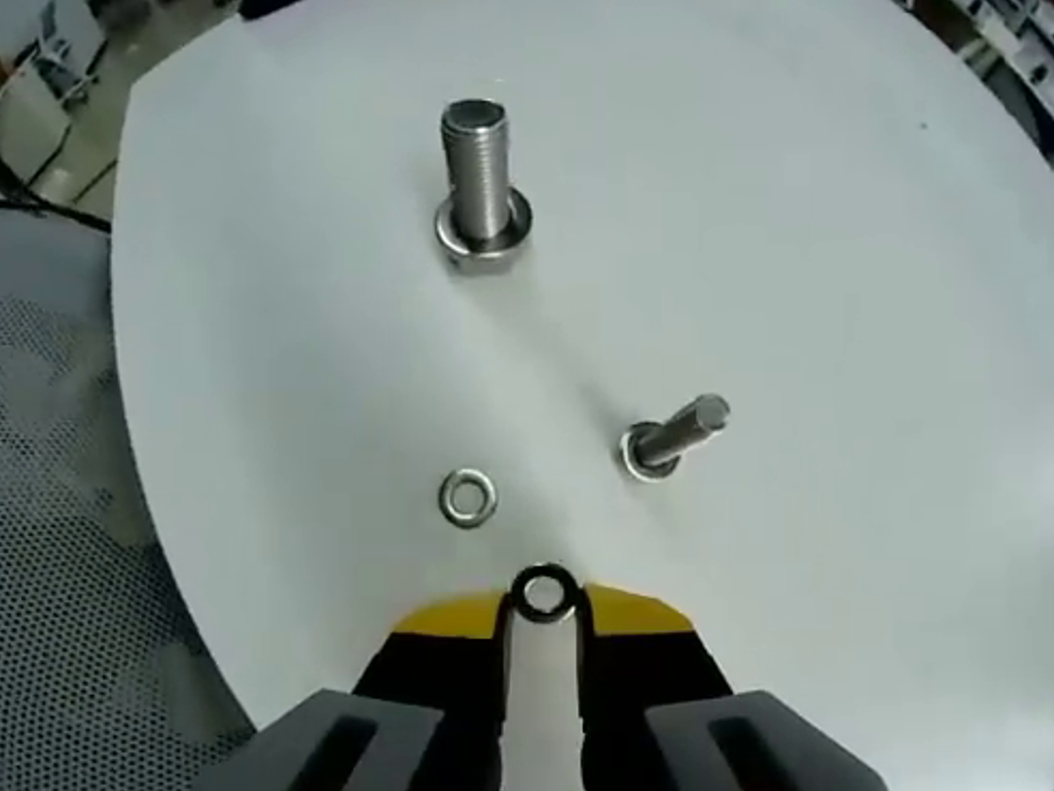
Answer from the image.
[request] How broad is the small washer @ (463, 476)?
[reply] 2.0 cm.
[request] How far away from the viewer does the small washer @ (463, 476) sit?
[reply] 15.1 cm.
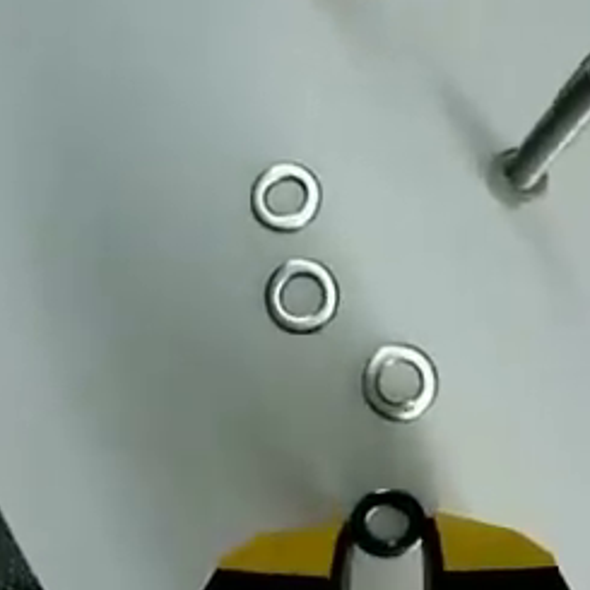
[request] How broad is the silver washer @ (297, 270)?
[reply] 1.9 cm.
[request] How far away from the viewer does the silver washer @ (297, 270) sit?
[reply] 13.3 cm.
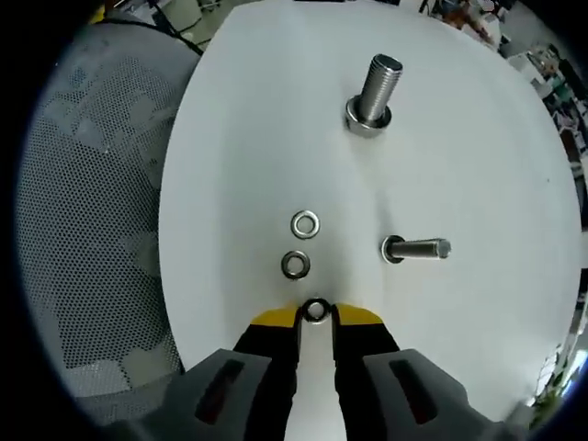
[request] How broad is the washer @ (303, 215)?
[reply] 2.0 cm.
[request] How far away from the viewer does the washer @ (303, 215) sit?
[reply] 13.4 cm.
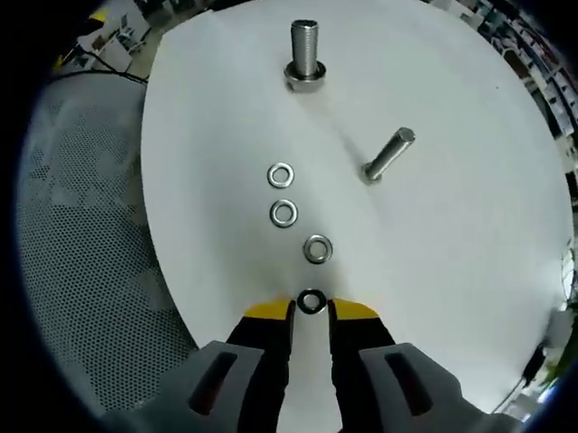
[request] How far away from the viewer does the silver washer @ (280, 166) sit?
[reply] 13.5 cm.
